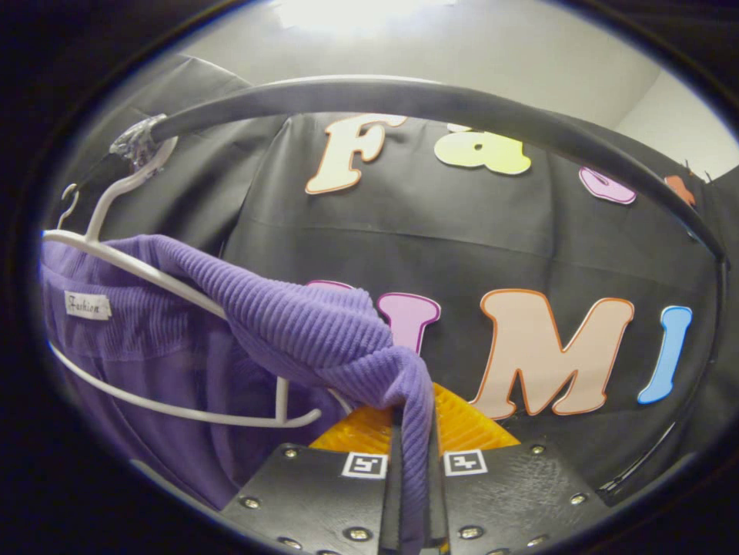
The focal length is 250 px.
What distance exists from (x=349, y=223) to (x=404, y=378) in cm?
52.2

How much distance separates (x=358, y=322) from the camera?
0.119m

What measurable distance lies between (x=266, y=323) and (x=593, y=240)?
0.598 m

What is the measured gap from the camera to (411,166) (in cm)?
55.5

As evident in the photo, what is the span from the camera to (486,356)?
1.343 feet

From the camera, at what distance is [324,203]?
626 millimetres

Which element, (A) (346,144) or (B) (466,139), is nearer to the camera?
(B) (466,139)

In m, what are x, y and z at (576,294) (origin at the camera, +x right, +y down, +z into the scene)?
(0.403, 0.037, 0.356)

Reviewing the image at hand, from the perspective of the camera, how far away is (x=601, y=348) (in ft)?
1.018

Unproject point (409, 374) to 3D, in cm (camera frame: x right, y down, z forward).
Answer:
(1.7, 5.2, 10.6)

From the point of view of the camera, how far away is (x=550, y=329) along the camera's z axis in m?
0.359

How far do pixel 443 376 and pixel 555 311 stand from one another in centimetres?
27.0

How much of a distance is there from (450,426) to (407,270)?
0.432 metres

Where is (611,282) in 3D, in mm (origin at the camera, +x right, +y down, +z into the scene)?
(496, 8, 326)

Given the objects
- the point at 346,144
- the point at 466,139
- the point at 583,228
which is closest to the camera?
the point at 583,228

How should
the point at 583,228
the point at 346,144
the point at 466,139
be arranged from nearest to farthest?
1. the point at 583,228
2. the point at 466,139
3. the point at 346,144

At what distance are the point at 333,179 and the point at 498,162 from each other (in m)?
0.432

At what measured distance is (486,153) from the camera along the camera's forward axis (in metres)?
0.493

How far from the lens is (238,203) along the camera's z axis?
2.187 ft

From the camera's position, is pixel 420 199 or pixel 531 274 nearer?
pixel 531 274

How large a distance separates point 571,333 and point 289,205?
79.0 centimetres

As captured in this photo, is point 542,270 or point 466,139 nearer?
point 542,270

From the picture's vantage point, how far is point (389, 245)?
530 mm
